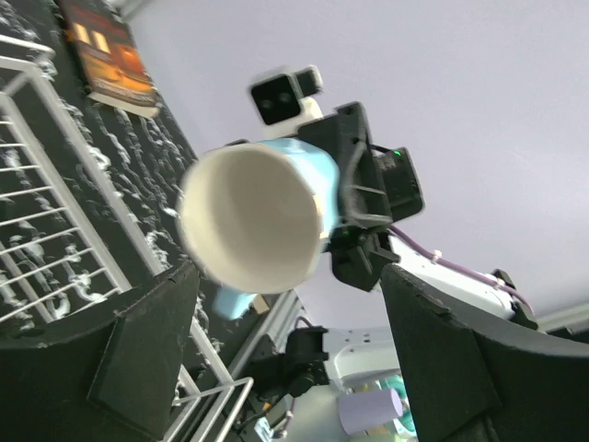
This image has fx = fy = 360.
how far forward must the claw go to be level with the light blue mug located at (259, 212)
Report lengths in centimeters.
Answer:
Approx. 5.4 cm.
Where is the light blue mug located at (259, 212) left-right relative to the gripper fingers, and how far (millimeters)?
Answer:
Left 19 mm.
